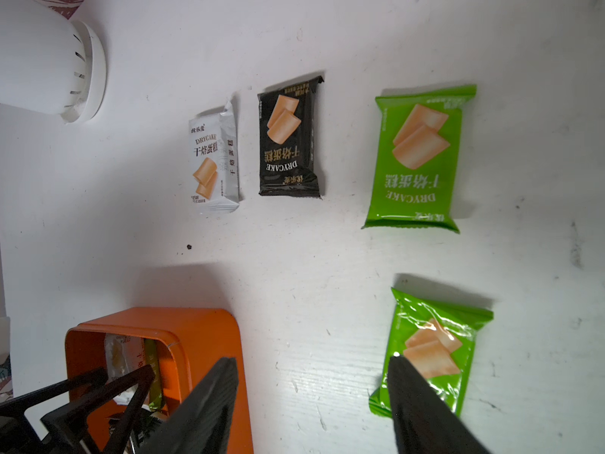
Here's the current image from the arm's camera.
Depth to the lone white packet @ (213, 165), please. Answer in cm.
22.1 cm
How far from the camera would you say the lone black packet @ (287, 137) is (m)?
0.184 m
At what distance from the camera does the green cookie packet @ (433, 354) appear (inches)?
5.6 in
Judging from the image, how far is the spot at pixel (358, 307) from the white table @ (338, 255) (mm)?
36 mm
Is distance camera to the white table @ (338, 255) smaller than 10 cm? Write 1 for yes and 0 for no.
0
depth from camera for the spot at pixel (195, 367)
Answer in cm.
18.9 cm
